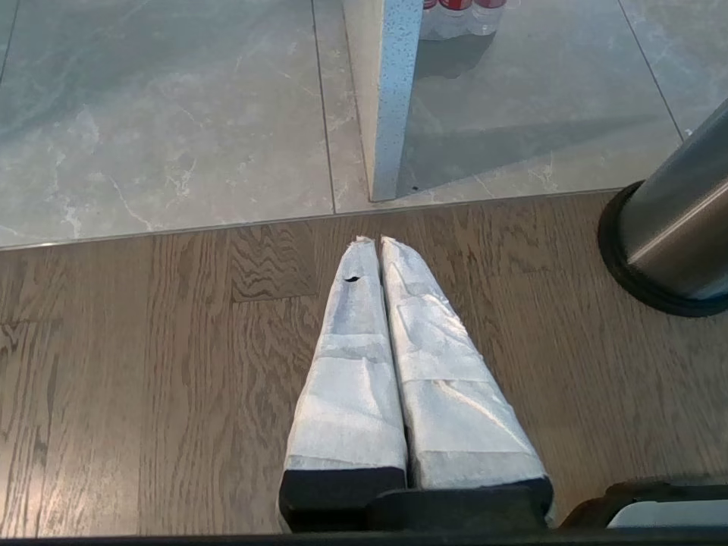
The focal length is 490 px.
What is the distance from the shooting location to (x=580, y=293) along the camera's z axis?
76.8cm

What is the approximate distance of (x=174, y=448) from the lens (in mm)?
652

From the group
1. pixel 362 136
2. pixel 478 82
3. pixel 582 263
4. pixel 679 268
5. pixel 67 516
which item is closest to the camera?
pixel 67 516

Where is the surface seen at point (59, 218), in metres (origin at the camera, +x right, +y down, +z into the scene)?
(-0.508, -0.091, 0.789)

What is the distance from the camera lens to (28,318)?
2.358 ft

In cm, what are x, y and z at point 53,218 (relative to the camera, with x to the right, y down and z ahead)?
(-51.8, -9.2, 78.9)

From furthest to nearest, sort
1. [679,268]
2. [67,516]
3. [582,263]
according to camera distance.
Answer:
[582,263]
[679,268]
[67,516]

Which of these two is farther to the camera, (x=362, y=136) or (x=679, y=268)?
(x=362, y=136)

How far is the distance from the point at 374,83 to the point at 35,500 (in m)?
0.700

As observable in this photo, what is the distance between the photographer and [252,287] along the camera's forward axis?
2.469ft

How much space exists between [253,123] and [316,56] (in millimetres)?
198

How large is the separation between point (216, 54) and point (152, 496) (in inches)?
31.20

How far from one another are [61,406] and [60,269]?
8.60 inches

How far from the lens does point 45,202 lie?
0.801 metres

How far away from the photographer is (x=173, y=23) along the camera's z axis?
0.986m

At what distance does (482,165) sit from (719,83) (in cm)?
48.2

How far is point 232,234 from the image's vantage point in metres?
0.790

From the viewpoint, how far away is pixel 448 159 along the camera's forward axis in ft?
2.829

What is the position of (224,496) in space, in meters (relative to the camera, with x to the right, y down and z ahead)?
(-0.184, 0.294, 0.631)

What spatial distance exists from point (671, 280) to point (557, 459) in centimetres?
29.6

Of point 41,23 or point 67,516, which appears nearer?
point 67,516

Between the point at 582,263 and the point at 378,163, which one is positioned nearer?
the point at 378,163

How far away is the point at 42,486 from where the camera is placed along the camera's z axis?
24.70 inches
